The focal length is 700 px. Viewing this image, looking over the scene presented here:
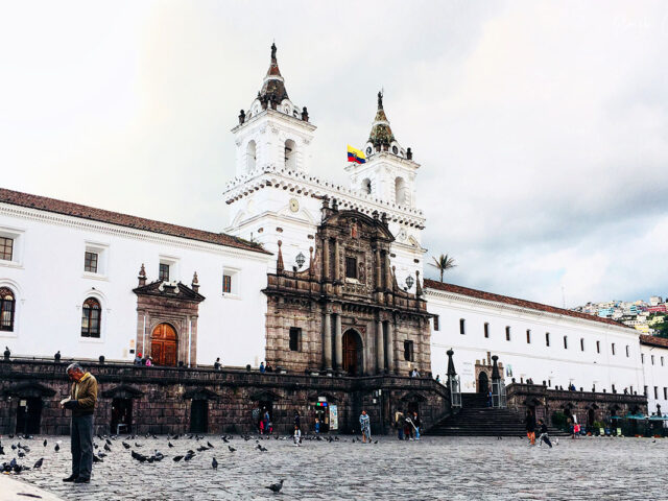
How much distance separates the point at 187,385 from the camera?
33469mm

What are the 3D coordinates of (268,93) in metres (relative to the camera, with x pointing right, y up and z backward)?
(-4.33, 10.42, -46.22)

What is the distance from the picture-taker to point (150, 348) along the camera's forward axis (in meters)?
35.7

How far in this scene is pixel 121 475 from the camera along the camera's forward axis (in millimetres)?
13078

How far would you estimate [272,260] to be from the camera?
42.6 meters

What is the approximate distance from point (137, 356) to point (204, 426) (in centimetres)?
484

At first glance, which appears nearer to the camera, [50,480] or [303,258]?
[50,480]

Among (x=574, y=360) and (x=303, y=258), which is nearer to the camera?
(x=303, y=258)

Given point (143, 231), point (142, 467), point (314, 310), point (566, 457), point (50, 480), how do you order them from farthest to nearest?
point (314, 310) > point (143, 231) > point (566, 457) > point (142, 467) > point (50, 480)

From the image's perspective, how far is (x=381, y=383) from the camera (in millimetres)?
39813

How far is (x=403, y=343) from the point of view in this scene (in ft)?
160

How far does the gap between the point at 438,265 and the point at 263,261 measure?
1479 inches

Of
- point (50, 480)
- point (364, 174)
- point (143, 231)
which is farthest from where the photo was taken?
point (364, 174)

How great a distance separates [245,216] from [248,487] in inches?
1351

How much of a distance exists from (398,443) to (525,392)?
785 inches

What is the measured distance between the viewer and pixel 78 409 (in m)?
10.9

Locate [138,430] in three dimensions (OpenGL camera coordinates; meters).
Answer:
(-8.80, -8.09, -31.33)

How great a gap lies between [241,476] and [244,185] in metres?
33.1

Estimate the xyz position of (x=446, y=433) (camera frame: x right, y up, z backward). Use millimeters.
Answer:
(6454, -10535, -40094)

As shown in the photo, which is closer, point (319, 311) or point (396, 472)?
point (396, 472)

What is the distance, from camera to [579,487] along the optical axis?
1214cm

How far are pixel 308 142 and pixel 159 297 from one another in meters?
16.3

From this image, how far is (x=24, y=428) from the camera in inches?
1112
